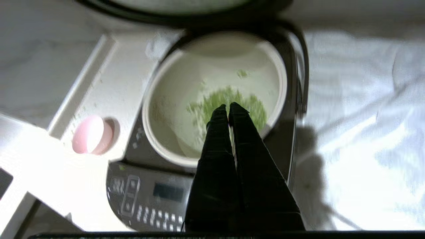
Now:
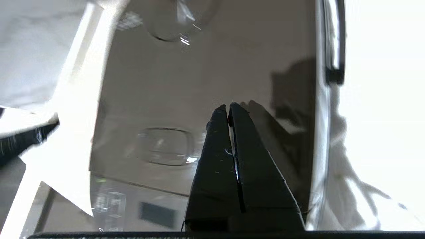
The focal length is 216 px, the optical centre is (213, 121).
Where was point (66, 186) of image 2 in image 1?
[54, 198]
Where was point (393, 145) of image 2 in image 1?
[343, 160]
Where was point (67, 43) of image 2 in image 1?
[78, 67]
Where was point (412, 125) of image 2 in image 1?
[355, 146]
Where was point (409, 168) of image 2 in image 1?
[354, 177]
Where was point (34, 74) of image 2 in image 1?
[44, 89]
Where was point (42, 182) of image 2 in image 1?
[27, 193]
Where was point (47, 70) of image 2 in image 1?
[56, 87]
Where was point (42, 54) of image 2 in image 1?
[55, 74]
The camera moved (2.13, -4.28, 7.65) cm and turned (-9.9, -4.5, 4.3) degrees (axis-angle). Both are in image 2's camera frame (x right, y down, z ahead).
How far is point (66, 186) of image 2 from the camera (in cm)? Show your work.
Same point in image 1: (54, 198)
Lens distortion: small
Corrected for the turn = (54, 198) rotated by (9.9, 4.5, -4.3) degrees = (90, 165)
Shift in x = 90 − 66 = 24 px
Pixels from centre = 90 − 213 = -123 px
Depth = (focal length × move right − pixels from centre × move ahead) / shift = (216 × 2.13 − (-123) × 7.65) / 24 = (460.08 − (-940.95)) / 24 = 1401.03 / 24 = 58.4 cm
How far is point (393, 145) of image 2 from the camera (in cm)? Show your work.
Same point in image 1: (343, 160)
Lens distortion: small
Corrected for the turn = (343, 160) rotated by (9.9, 4.5, -4.3) degrees = (367, 112)
Shift in y = 112 − 145 = -33 px
Pixels from centre = 112 − 121 = -9 px
Depth = (focal length × move down − pixels from centre × move ahead) / shift = (216 × (-4.28) − (-9) × 7.65) / (-33) = (-924.48 − (-68.85)) / (-33) = -855.63 / (-33) = 25.9 cm
